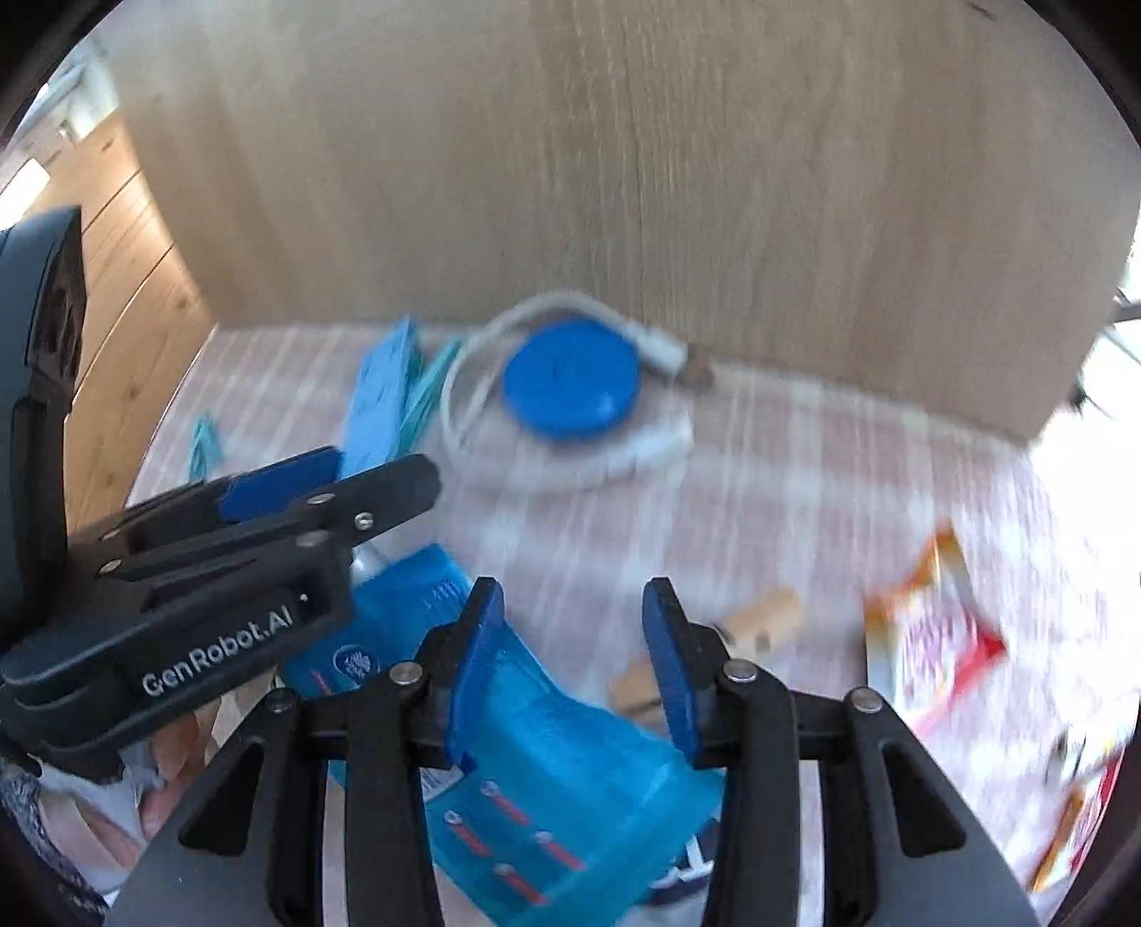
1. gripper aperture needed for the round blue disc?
about 4.9 cm
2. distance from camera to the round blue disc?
about 14.9 cm
